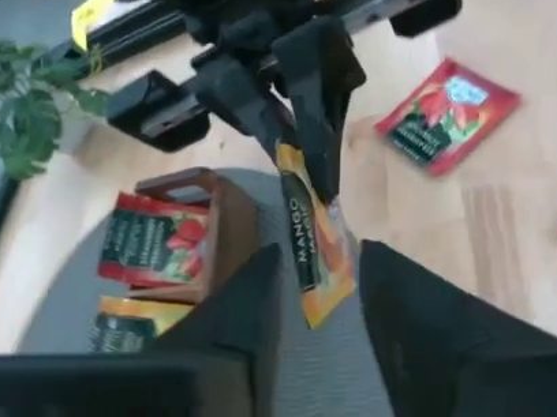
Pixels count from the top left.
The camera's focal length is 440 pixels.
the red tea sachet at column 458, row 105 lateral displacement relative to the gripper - Right: 11.2 centimetres
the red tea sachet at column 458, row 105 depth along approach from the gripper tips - 20.0 centimetres
